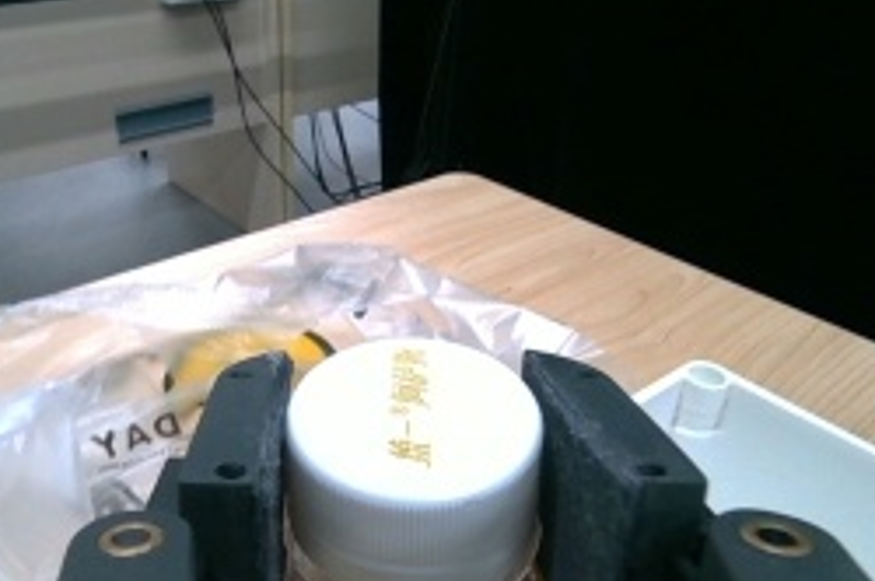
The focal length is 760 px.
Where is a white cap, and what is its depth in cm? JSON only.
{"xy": [414, 418], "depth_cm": 9.1}
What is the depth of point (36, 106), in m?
1.373
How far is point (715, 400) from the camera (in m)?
0.316
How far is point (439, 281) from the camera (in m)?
0.387
